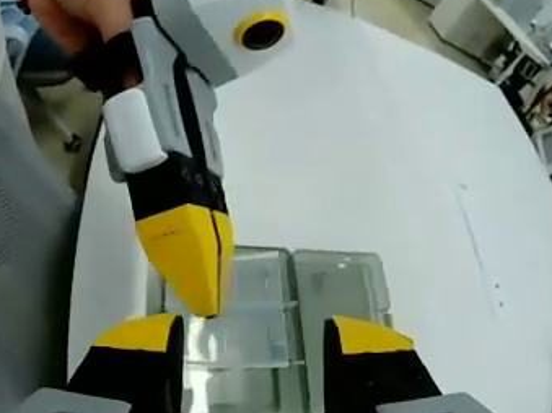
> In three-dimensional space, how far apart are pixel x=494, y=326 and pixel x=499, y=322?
1.8 centimetres.
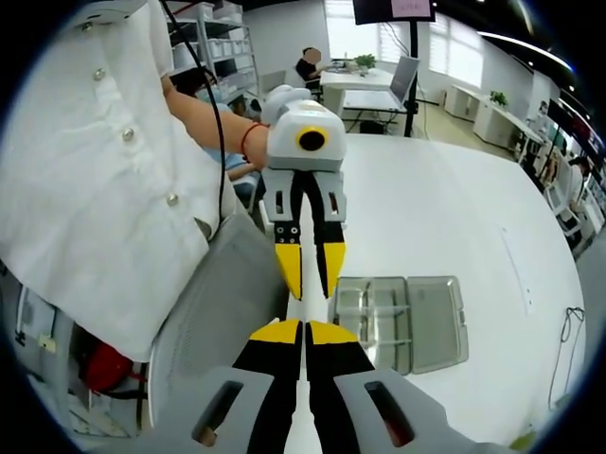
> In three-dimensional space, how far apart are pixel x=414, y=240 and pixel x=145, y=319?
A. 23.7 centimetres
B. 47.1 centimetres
B.
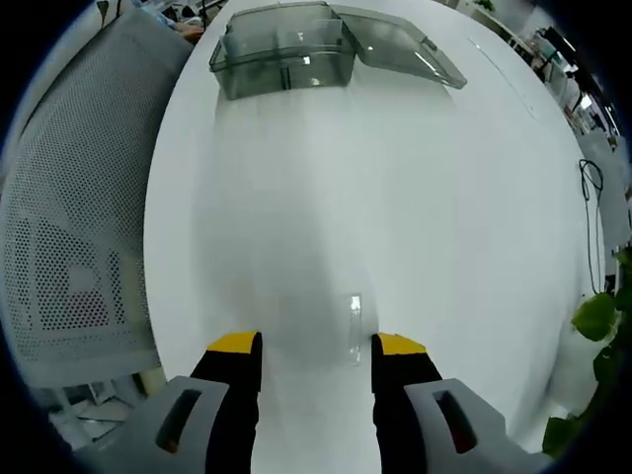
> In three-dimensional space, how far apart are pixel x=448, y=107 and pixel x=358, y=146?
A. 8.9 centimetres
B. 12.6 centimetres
B.
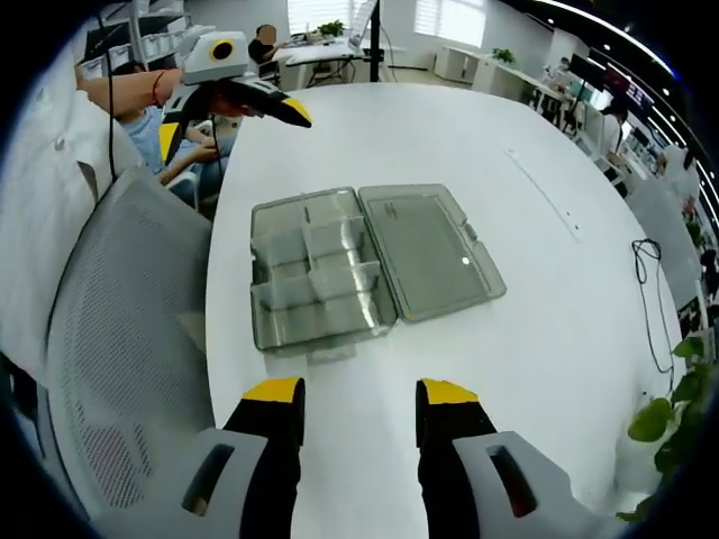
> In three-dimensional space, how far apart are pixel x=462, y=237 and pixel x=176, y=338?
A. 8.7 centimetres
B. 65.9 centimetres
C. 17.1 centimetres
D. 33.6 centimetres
D.
